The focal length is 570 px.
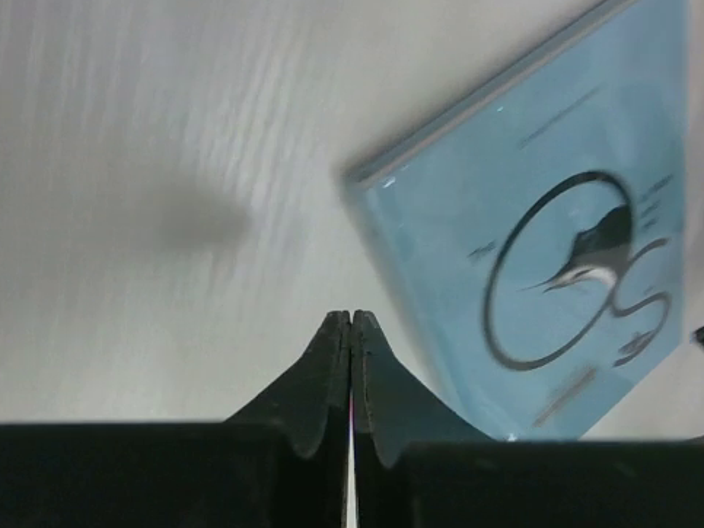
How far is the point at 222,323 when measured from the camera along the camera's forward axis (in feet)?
0.589

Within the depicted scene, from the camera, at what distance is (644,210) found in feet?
0.909

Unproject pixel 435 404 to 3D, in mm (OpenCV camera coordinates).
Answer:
(13, 21, 87)

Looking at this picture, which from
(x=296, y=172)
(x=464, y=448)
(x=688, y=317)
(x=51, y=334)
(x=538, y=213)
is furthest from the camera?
(x=688, y=317)

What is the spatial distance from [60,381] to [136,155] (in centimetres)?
6.7

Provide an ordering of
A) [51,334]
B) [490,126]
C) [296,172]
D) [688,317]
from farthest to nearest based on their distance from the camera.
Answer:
[688,317], [490,126], [296,172], [51,334]

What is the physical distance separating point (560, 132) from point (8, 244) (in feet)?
0.628

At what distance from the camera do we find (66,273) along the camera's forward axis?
147 mm

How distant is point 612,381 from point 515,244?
15.0cm

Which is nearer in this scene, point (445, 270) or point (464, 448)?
point (464, 448)

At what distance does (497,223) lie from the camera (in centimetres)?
22.1

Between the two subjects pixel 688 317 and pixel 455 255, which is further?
pixel 688 317

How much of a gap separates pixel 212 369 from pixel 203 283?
32 millimetres

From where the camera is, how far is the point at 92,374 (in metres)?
0.163

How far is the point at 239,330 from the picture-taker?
0.184m

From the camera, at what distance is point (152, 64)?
0.139 metres

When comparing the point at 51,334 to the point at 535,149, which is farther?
the point at 535,149

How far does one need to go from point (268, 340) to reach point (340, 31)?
10.0 centimetres

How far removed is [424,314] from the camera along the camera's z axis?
0.222m

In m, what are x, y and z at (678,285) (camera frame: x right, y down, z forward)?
(0.192, 0.012, 0.335)

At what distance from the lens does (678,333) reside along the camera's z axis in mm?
362

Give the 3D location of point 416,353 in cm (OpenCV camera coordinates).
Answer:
(2.6, 3.7, 23.6)

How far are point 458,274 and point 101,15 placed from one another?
0.149 meters
